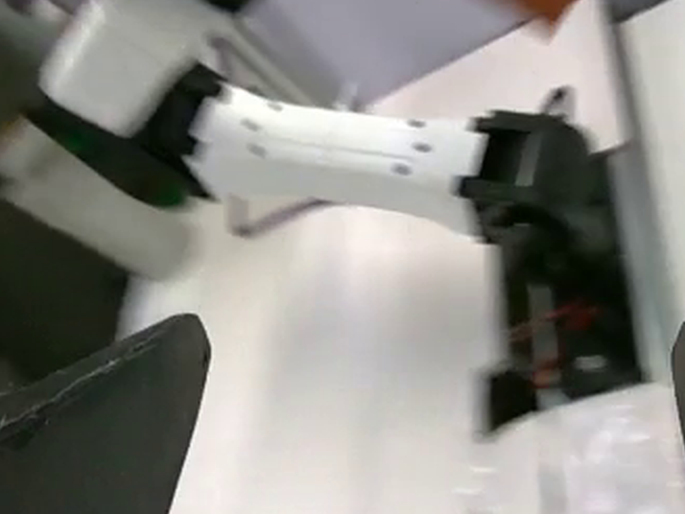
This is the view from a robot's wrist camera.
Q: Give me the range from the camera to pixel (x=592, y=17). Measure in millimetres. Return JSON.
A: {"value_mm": 723}
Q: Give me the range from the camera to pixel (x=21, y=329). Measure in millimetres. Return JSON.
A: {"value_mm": 1691}
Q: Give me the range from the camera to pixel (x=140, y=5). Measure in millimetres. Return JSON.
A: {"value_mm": 429}
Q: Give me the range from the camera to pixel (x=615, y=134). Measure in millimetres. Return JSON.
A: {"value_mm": 637}
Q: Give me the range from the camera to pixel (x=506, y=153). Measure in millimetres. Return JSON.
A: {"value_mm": 500}
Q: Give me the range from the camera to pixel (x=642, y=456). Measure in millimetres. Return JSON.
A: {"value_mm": 497}
